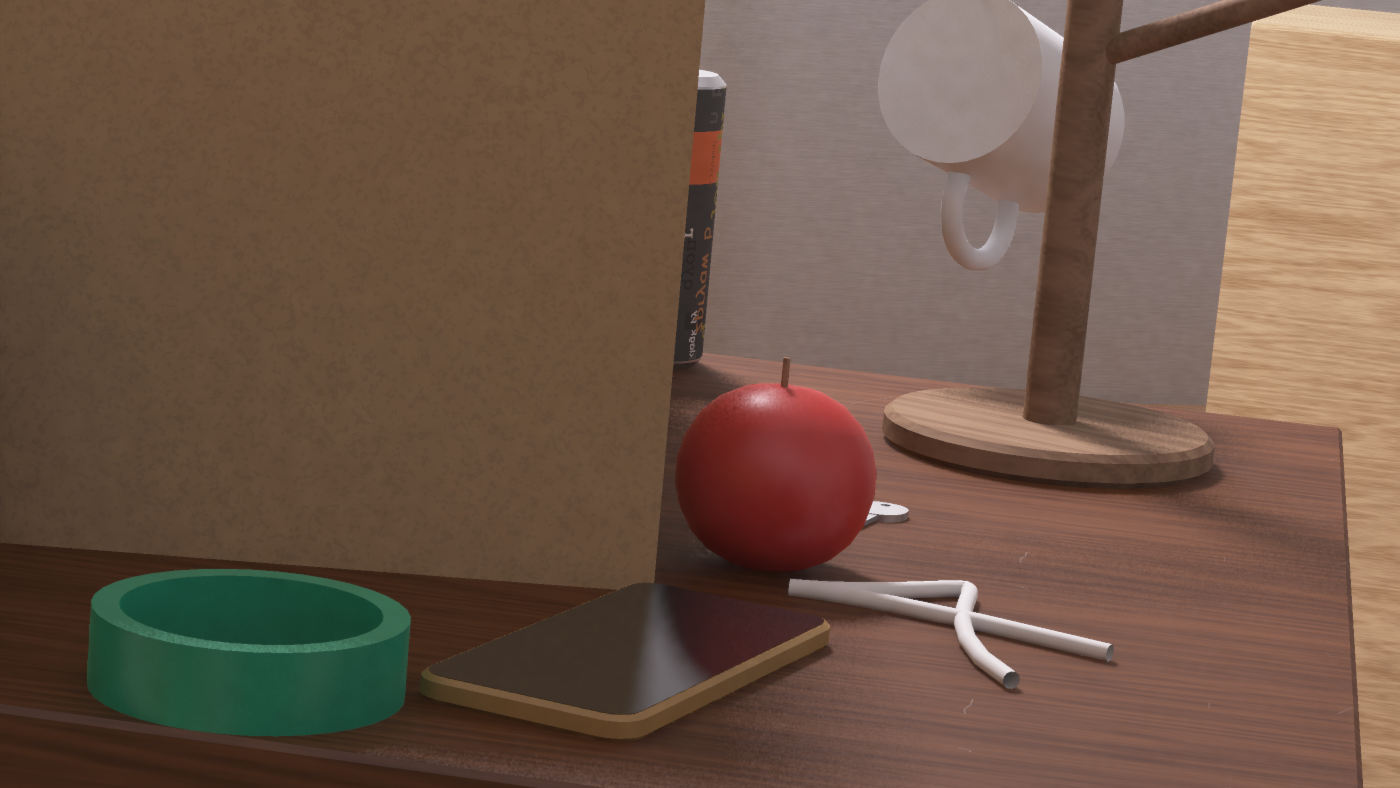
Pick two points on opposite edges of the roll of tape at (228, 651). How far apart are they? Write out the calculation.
Actual span ~ 9.0 cm
Edges: (89, 643), (407, 662)
Apparent span = sqrt((407 - 89)**2 + (662 - 643)**2) = 319 px
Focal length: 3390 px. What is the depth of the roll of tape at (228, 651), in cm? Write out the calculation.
Distance from the camera = focal length * actual span / apparent span = 3390 * 9.0 / 319 = 95.6 cm
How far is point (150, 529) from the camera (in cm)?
112.8
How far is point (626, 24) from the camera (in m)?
1.102
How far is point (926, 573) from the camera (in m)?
1.200
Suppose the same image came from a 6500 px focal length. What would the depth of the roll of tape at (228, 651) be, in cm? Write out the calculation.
Distance from the camera = focal length * actual span / apparent span = 6500 * 9.0 / 319 = 183.4 cm
